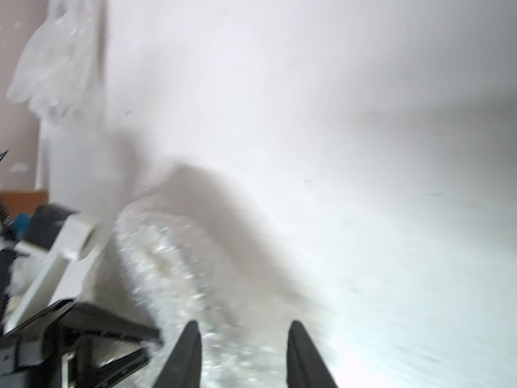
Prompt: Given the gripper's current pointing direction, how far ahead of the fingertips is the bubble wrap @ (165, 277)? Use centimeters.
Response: 9.4 centimeters

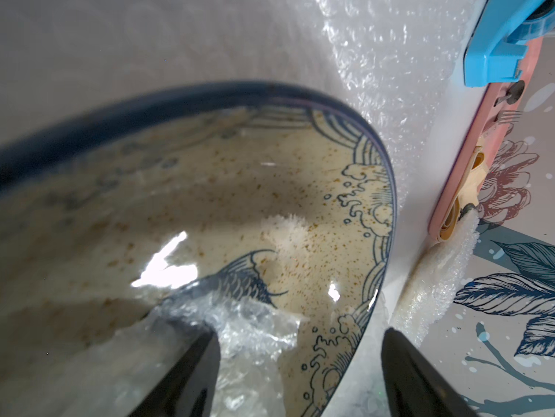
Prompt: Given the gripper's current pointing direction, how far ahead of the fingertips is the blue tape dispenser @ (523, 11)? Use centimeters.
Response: 18.9 centimeters

